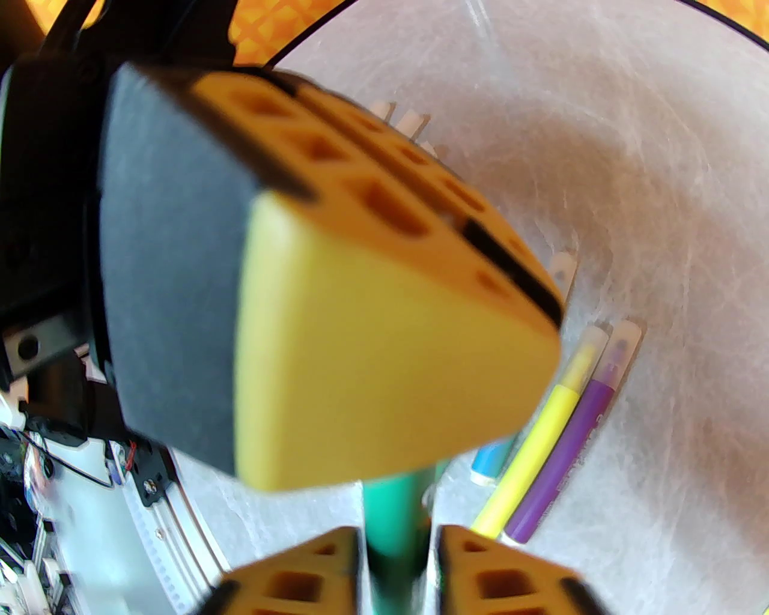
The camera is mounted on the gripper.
In this photo, is the gripper on the left or the right side of the translucent pen cap near [623, 342]? left
Is the blue pen near [489, 460] to the left of the fingers? no
Which way in the image, up or down, should the robot move the translucent pen cap near [623, 342] to put it at the purple pen near [565, 460]? down
Horizontally in the frame, is the purple pen near [565, 460] to the right or left of the hand? right
Measured from the camera's view, what's the offset of the purple pen near [565, 460] from the yellow pen near [543, 436] in left/right, up/down and forward/back? right by 10 millimetres; down by 12 millimetres; back by 8 millimetres
